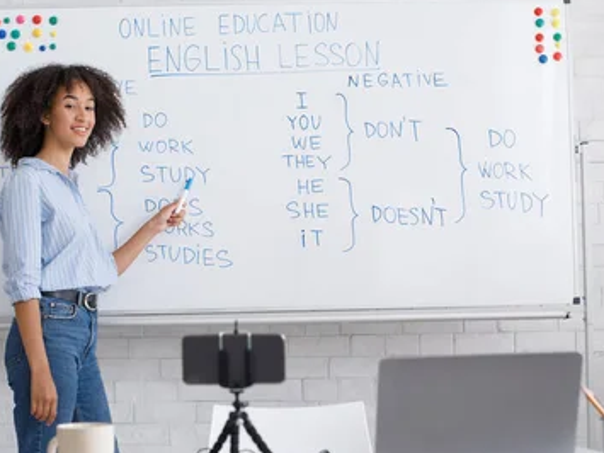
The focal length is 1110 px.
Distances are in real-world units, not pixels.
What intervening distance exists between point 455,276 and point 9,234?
1.40 metres

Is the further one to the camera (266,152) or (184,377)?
(266,152)

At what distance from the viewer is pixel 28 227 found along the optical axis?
2.67 m

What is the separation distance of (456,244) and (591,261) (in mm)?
500

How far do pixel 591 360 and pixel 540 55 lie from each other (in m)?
1.00

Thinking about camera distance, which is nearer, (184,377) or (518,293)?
(184,377)

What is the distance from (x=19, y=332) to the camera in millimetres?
2746

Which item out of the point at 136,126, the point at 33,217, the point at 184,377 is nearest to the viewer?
the point at 184,377

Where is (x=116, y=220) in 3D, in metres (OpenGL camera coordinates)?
(-0.56, 0.02, -3.33)

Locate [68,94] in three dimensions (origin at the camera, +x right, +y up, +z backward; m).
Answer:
(-0.63, 0.36, -2.96)

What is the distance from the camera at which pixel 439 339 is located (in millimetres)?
3642

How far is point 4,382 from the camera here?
11.5 ft

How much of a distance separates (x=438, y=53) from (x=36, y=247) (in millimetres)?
1439

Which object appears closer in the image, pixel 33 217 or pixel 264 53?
pixel 33 217

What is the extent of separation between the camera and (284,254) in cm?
336

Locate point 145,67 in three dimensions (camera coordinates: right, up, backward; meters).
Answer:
(-0.48, 0.49, -3.36)

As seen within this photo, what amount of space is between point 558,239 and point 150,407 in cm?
139

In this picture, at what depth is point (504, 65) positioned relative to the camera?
3450 millimetres

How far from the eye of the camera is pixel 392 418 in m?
1.60

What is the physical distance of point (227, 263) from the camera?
3.35 meters

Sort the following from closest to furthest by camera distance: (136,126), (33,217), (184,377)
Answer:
(184,377) → (33,217) → (136,126)

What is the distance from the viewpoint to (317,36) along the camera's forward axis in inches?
134

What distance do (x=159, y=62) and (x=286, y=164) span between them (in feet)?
1.64
